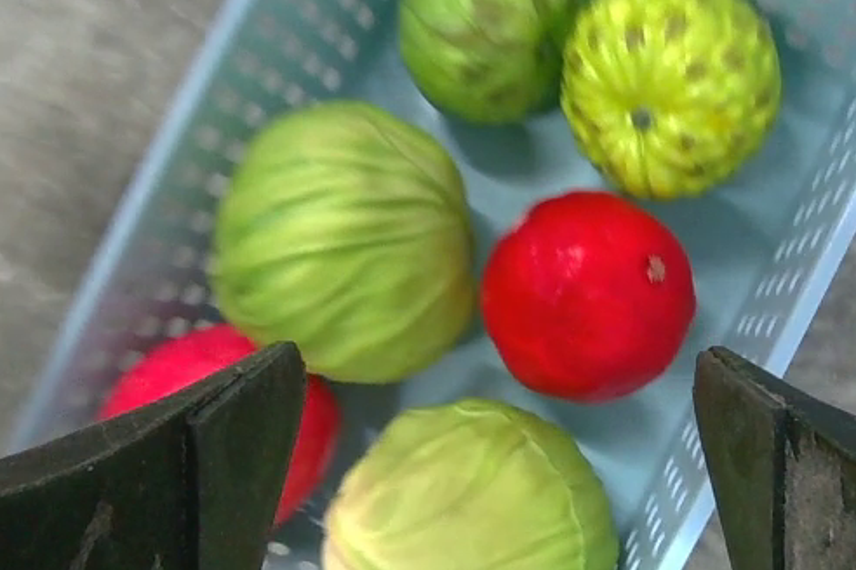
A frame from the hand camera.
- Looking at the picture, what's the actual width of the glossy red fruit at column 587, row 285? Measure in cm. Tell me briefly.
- About 7.0 centimetres, judging by the image.
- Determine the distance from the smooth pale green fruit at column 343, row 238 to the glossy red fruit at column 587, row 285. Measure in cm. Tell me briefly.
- Roughly 7.5 centimetres.
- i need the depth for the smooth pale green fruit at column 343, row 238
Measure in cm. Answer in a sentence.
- I'd say 20.2 centimetres.
